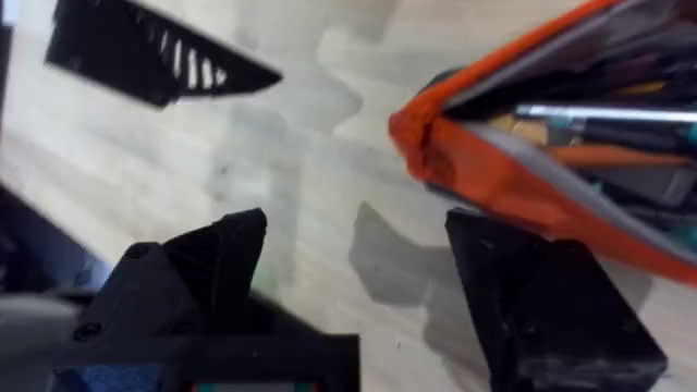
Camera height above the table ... 26 centimetres.
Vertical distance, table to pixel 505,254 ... 14 centimetres.
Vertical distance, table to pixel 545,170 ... 8 centimetres.
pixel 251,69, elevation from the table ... 10 centimetres.
